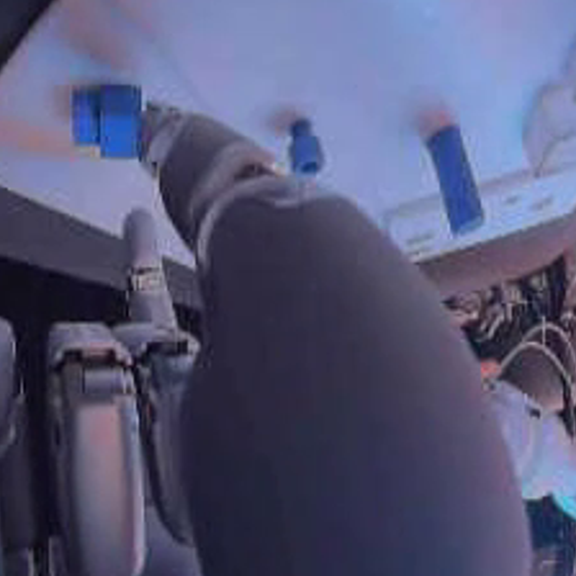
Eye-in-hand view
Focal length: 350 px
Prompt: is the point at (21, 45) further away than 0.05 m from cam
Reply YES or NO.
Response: YES

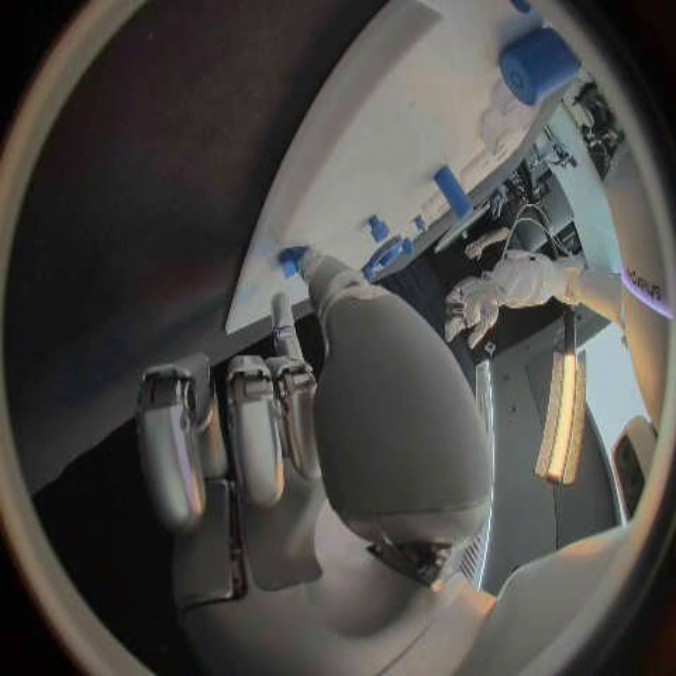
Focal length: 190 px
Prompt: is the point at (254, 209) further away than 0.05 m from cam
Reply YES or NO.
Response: YES

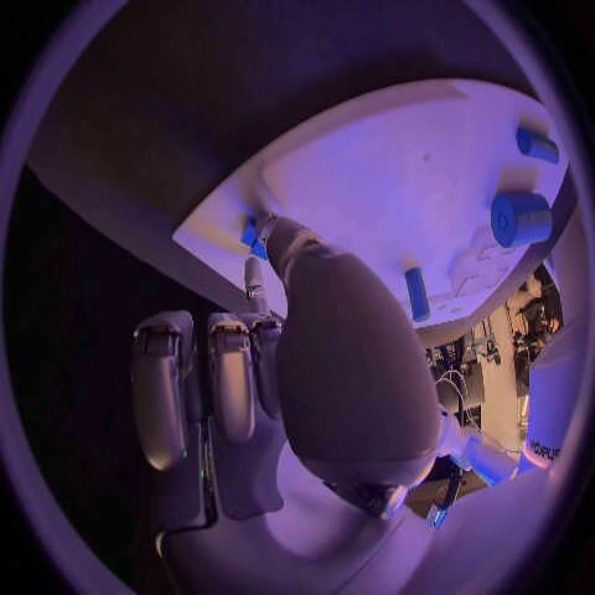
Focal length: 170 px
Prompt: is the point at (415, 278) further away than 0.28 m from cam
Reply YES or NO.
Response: NO

